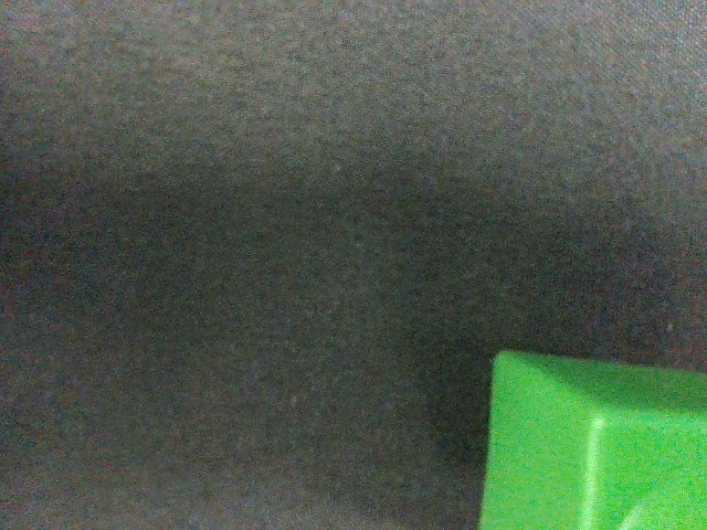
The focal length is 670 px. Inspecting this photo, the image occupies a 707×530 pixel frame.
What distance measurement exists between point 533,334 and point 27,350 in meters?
0.076

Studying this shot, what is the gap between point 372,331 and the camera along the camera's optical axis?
0.101m

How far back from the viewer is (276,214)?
3.99 inches

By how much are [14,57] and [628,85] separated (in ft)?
0.300

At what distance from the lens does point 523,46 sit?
100 millimetres

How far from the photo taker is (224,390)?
0.335 feet

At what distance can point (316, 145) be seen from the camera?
10.1 cm

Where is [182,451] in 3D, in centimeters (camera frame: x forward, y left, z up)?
(10.2, 2.6, -2.8)

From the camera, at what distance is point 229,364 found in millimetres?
102

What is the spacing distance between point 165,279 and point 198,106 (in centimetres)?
2.7

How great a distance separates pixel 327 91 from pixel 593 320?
0.173 ft

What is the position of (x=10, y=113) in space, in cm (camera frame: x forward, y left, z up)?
(10.2, 5.2, 2.3)

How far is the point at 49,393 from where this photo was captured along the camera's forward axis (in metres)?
0.103

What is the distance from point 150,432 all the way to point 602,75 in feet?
0.282

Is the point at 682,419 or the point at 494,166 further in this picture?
the point at 494,166

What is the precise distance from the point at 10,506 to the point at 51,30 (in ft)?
0.237

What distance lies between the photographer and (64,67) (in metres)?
0.102

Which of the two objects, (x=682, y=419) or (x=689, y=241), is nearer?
(x=682, y=419)

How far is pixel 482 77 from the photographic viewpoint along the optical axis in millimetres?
100

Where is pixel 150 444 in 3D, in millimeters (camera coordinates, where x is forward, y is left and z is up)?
(102, 31, -27)
